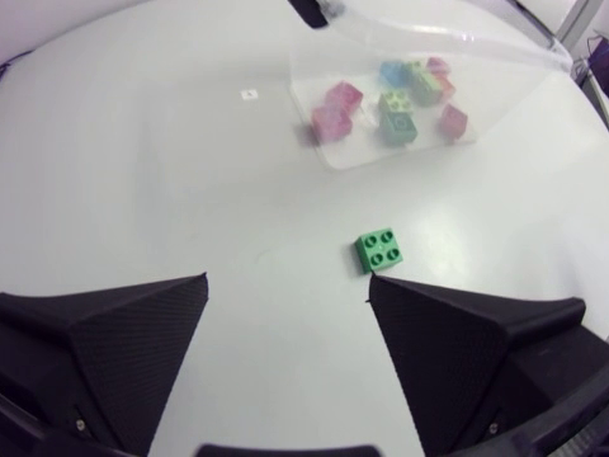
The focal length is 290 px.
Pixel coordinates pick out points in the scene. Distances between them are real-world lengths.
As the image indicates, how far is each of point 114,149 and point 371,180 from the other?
286mm

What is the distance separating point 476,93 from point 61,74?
597 mm

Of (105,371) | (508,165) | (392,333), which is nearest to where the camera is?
(105,371)

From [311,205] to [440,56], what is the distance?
0.174 m

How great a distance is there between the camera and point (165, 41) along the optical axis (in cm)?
33.6

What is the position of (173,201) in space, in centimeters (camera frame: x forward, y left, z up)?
(25.4, 12.5, 2.5)

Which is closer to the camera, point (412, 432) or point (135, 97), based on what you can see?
point (412, 432)

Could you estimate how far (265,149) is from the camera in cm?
28.3

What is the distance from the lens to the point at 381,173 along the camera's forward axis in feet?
0.942

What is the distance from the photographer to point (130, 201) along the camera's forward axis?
24.8 centimetres

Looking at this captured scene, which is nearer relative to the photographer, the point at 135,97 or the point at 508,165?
the point at 135,97

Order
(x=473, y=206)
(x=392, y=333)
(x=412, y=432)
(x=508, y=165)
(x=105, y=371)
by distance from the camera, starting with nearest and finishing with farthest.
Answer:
(x=105, y=371), (x=392, y=333), (x=412, y=432), (x=473, y=206), (x=508, y=165)

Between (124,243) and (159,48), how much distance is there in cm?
30.2

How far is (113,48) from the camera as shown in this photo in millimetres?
327

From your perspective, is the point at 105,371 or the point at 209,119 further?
the point at 209,119

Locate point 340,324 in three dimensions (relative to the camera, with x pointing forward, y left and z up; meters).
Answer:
(0.233, -0.031, -0.081)

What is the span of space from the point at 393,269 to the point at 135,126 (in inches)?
12.62

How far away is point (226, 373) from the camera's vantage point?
8.22 inches

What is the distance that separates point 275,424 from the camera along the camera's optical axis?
7.79 inches

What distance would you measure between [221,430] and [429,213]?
0.282 m

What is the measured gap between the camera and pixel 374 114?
0.228m

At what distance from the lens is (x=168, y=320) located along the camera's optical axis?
7.7 centimetres

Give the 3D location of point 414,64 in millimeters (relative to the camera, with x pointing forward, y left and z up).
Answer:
(166, -78, 112)
